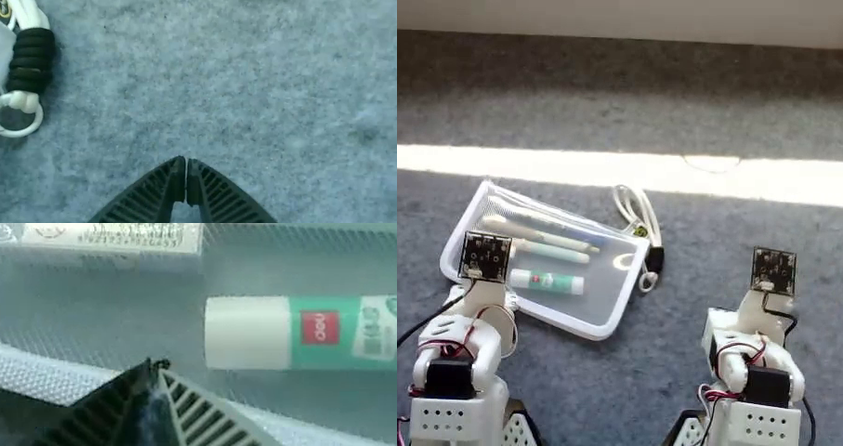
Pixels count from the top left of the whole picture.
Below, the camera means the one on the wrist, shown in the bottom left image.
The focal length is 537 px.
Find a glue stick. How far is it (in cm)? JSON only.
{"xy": [377, 332], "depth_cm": 13.9}
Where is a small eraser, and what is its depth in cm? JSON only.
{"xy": [100, 230], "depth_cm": 15.8}
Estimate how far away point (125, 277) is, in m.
0.17
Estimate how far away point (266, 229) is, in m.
0.17
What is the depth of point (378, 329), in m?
0.14
